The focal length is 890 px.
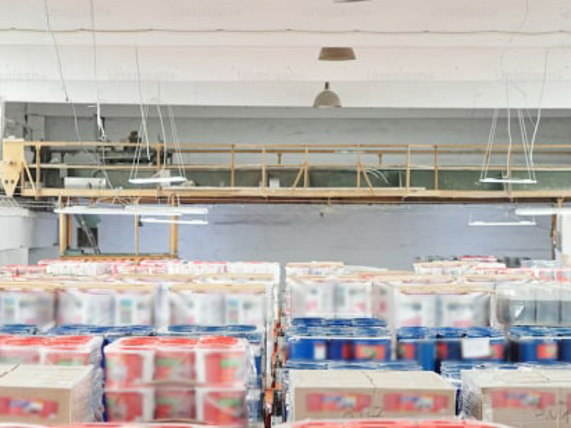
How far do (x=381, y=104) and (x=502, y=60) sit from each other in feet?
16.3

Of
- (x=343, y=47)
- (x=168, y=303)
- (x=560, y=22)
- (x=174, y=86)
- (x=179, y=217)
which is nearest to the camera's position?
(x=168, y=303)

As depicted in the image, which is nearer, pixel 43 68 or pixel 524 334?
pixel 524 334

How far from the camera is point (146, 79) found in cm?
1869

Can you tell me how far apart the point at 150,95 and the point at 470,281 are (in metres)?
11.3

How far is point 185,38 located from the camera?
14.9 m

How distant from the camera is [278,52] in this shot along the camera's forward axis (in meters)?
17.3

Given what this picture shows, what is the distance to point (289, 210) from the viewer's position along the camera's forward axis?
27625 mm

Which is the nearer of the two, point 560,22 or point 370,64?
point 560,22

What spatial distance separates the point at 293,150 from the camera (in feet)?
82.8

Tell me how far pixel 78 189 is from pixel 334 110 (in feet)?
28.0

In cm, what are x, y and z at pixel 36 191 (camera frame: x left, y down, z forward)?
(637, -57, 2340)

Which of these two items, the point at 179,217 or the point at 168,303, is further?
the point at 179,217

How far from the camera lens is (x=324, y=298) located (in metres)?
11.5

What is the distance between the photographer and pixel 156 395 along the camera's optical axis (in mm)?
5732

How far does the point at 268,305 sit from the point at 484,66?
363 inches

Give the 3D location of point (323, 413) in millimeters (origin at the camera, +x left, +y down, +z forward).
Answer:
(-204, 1087, 4800)

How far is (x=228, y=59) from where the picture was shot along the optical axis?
1794 cm

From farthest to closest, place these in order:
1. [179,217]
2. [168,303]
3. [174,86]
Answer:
1. [179,217]
2. [174,86]
3. [168,303]

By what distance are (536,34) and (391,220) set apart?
44.5 feet

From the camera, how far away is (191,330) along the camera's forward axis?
817 cm

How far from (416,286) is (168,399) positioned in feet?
17.5

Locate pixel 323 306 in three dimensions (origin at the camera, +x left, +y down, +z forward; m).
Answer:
(-0.49, 1.20, 11.49)
